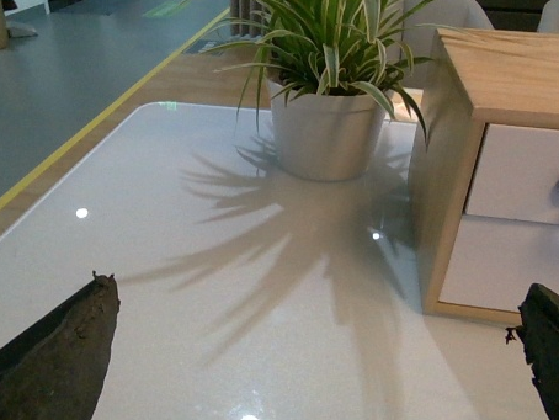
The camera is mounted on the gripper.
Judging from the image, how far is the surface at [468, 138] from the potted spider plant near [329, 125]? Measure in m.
0.267

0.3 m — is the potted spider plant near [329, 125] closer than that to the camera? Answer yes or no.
no

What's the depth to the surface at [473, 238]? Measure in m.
0.413

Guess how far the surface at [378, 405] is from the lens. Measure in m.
0.396

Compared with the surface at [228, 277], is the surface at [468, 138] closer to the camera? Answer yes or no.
yes

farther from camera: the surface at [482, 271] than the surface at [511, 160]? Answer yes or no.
yes

